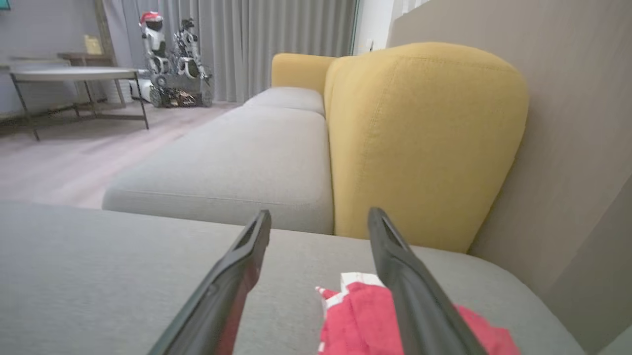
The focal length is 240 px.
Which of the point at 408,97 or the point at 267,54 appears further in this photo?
the point at 267,54

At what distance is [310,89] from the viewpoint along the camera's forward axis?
7.981ft

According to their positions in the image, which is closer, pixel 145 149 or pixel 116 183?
pixel 116 183

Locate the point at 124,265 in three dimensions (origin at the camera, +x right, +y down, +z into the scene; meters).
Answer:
(-0.244, 0.087, 0.302)

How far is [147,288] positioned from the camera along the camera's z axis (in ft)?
0.900

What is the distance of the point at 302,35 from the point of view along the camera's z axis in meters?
3.139

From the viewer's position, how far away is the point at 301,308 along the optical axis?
27.0cm

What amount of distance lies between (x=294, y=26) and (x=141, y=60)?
2.128 metres

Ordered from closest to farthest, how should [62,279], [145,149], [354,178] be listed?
[62,279] → [354,178] → [145,149]

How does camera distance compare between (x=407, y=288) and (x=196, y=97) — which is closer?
(x=407, y=288)

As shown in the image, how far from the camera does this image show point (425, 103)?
0.397m

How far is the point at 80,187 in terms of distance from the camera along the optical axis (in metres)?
1.170

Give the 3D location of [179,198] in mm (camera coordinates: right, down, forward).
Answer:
(-314, 3, 556)

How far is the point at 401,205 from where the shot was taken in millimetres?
487

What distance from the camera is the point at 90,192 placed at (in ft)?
3.734

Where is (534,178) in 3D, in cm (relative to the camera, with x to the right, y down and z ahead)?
(38.5, -3.3, 42.0)

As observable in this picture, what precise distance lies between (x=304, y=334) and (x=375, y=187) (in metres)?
0.308

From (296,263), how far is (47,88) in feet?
9.509

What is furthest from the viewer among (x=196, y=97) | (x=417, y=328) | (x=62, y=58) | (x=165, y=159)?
(x=196, y=97)

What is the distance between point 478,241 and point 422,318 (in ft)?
1.929

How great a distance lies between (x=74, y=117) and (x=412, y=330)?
3.288 meters

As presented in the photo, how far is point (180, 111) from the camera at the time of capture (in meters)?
2.732

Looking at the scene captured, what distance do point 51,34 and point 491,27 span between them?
11.369 ft
